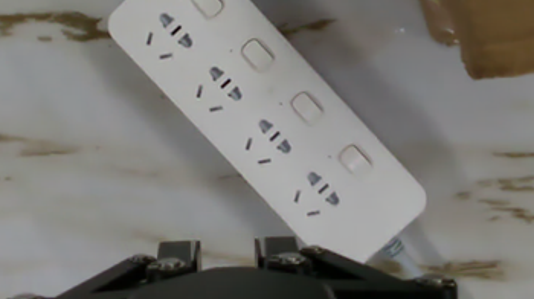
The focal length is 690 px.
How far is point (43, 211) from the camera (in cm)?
44.1
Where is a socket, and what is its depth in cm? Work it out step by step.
Position in the image: (232, 73)
Opposite edges: (221, 152), (310, 68)
Size in pixels = sqrt((310 - 221)^2 + (152 - 68)^2) = 122 px
Physical size ≈ 7.1 cm
Distance = focal length * physical size / size in pixels = 690 * 7.1 / 122 = 40.2 cm
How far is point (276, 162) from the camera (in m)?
0.40
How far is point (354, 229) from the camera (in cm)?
40.6
